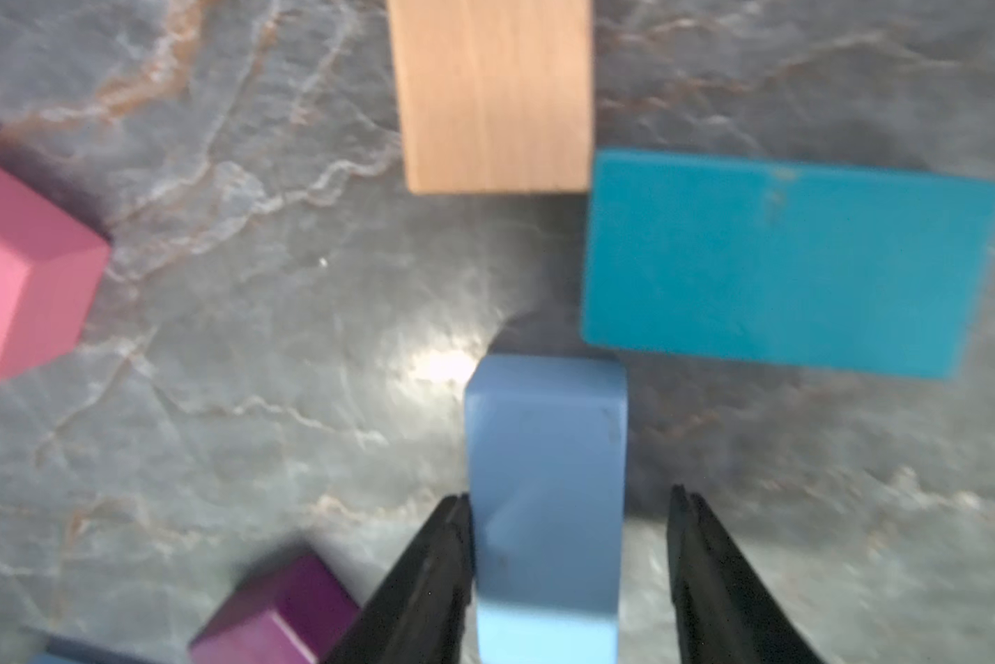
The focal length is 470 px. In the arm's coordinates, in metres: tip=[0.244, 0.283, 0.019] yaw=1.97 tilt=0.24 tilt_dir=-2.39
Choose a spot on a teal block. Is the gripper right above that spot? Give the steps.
Teal block: at (784, 265)
Where the gripper would land: (567, 530)
Offset right in the image ≈ 0.035 m
Offset up in the image ≈ 0.054 m
Image right, in the arm's axes = (cos(yaw), sin(yaw)) = (cos(1.97), sin(1.97)) = (-0.389, 0.921)
Image up, in the arm's axes = (-sin(yaw), cos(yaw)) = (-0.921, -0.389)
Move = offset right × image right + offset up × image up = 0.035 × (-0.389, 0.921) + 0.054 × (-0.921, -0.389) = (-0.063, 0.011) m
New position = tip + move = (0.244, 0.283) + (-0.063, 0.011) = (0.181, 0.294) m
Distance to move = √((-0.063)² + 0.011²) = 0.064 m
Lined up (within 0.02 m)? 0.064 ≥ 0.02, so no
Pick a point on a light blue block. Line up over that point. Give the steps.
Light blue block: at (545, 504)
Where the gripper would land: (567, 530)
Offset right in the image ≈ -0.003 m
Offset up in the image ≈ 0.010 m
Image right, in the arm's axes = (cos(yaw), sin(yaw)) = (cos(1.97), sin(1.97)) = (-0.389, 0.921)
Image up, in the arm's axes = (-sin(yaw), cos(yaw)) = (-0.921, -0.389)
Move = offset right × image right + offset up × image up = -0.003 × (-0.389, 0.921) + 0.010 × (-0.921, -0.389) = (-0.008, -0.007) m
New position = tip + move = (0.244, 0.283) + (-0.008, -0.007) = (0.236, 0.276) m
Distance to move = √((-0.008)² + (-0.007)²) = 0.011 m
Lined up already (within 0.02 m)? 0.011 < 0.02, so yes
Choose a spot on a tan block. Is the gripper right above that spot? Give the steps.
Tan block: at (490, 19)
Where the gripper would land: (567, 530)
Offset right in the image ≈ -0.011 m
Offset up in the image ≈ 0.087 m
Image right, in the arm's axes = (cos(yaw), sin(yaw)) = (cos(1.97), sin(1.97)) = (-0.389, 0.921)
Image up, in the arm's axes = (-sin(yaw), cos(yaw)) = (-0.921, -0.389)
Move = offset right × image right + offset up × image up = -0.011 × (-0.389, 0.921) + 0.087 × (-0.921, -0.389) = (-0.076, -0.044) m
New position = tip + move = (0.244, 0.283) + (-0.076, -0.044) = (0.168, 0.239) m
Distance to move = √((-0.076)² + (-0.044)²) = 0.088 m
Lined up (within 0.02 m)? 0.088 ≥ 0.02, so no
